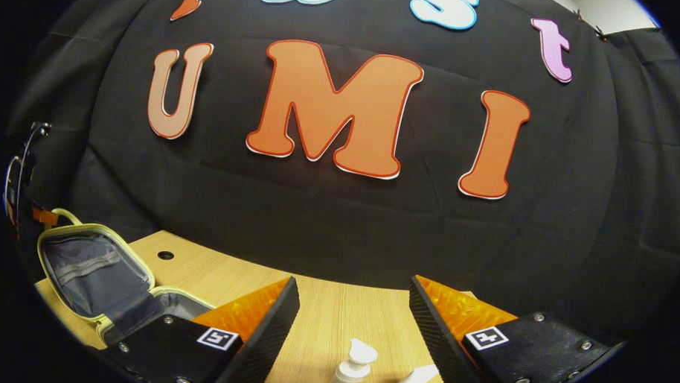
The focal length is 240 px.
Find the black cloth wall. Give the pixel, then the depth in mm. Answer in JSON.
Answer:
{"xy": [356, 228], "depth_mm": 580}

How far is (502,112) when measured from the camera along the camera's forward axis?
45.3 cm

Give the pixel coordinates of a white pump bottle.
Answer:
(349,369)

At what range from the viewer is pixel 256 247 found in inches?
24.92

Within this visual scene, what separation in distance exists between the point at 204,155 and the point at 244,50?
31.5 centimetres

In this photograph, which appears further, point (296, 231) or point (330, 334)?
point (296, 231)

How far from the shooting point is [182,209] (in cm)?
60.4

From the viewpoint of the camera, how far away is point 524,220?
533 millimetres

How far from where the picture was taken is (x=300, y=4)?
0.42 meters

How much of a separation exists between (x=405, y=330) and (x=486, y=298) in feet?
1.26

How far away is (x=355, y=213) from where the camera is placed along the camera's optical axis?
56.5 centimetres

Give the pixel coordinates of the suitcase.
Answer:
[88, 273]

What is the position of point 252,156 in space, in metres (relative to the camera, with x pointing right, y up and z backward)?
(-0.206, 0.091, -0.530)

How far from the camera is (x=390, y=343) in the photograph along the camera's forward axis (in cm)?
42.6

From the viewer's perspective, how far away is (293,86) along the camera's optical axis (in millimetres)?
469

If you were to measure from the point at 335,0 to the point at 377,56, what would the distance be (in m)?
0.23

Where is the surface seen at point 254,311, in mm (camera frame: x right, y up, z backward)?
(-44, -70, -103)

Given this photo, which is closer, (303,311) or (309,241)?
(303,311)

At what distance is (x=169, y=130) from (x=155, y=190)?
0.23 meters
